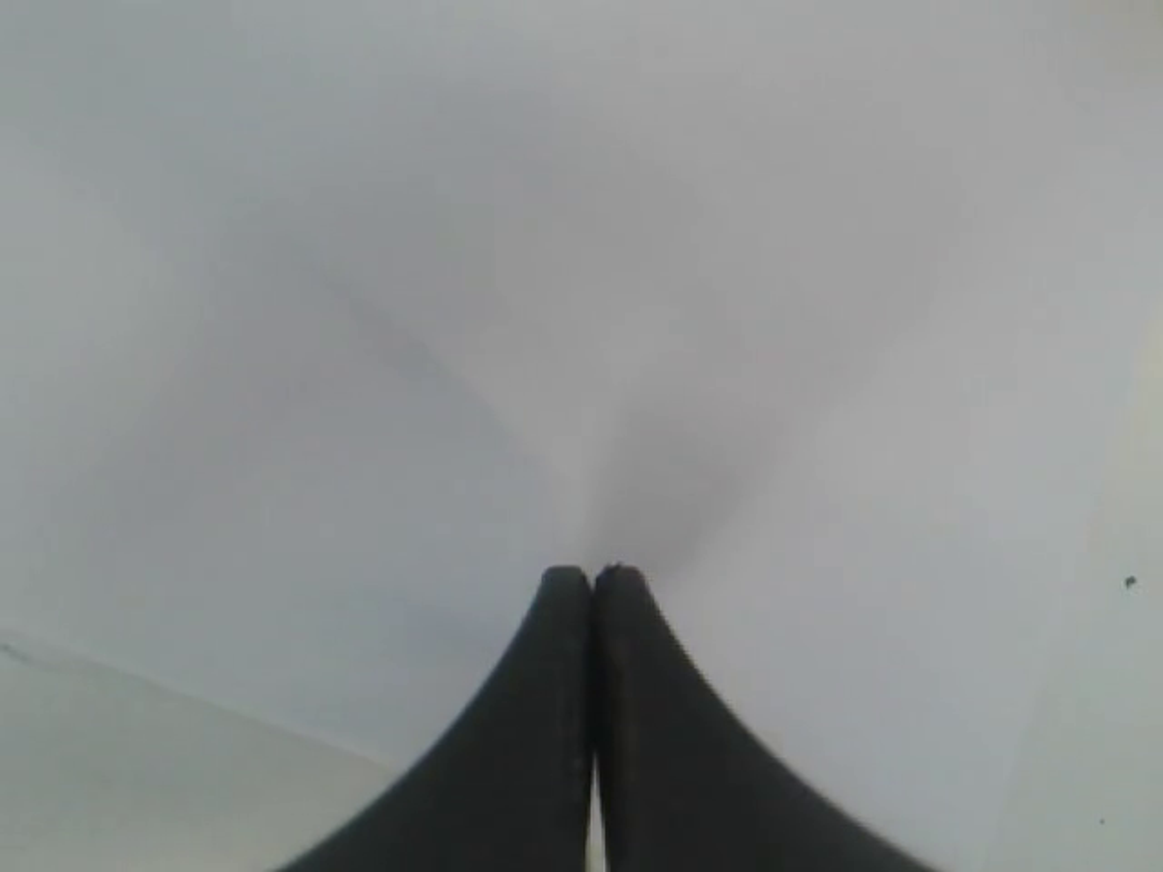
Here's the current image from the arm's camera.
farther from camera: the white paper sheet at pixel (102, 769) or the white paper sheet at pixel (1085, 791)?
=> The white paper sheet at pixel (1085, 791)
